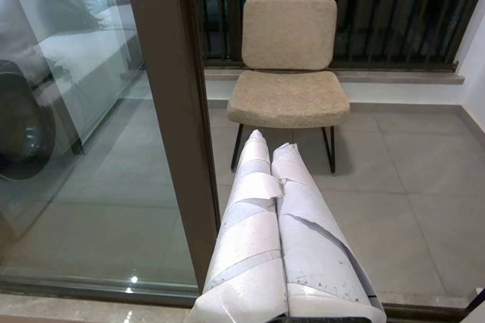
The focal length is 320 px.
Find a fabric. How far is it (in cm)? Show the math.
Position in the image: (282, 101)
Edge pixels: (230, 99), (347, 100)
Size in pixels = √((347 - 230)² + (100 - 99)²) = 117 px
Real size ≈ 63.4 cm
Depth = focal length · real size / size in pixels = 320 · 63.4 / 117 = 173.4 cm
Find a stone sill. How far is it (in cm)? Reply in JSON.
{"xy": [350, 76], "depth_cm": 223.5}
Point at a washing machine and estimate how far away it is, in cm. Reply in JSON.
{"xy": [1, 131], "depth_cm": 77.1}
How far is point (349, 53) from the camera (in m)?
2.253
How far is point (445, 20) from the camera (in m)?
2.038
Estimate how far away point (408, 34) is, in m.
2.119
